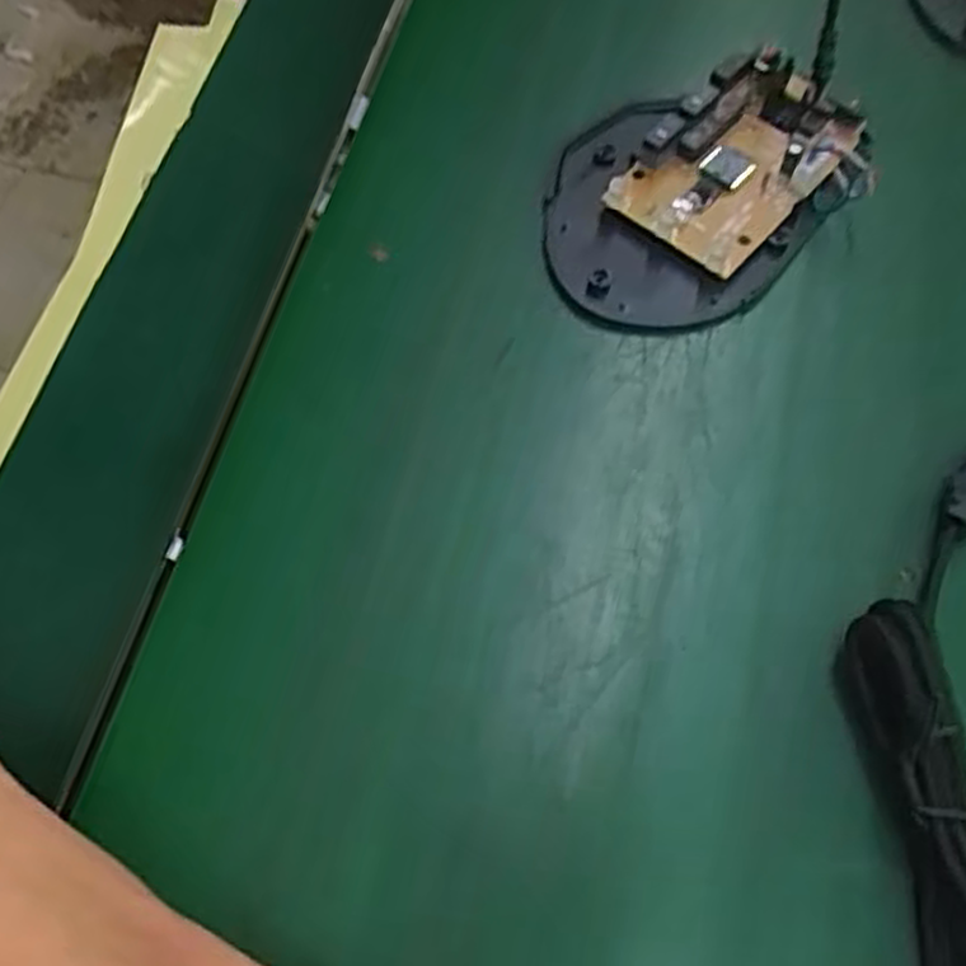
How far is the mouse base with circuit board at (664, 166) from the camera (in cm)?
28.8
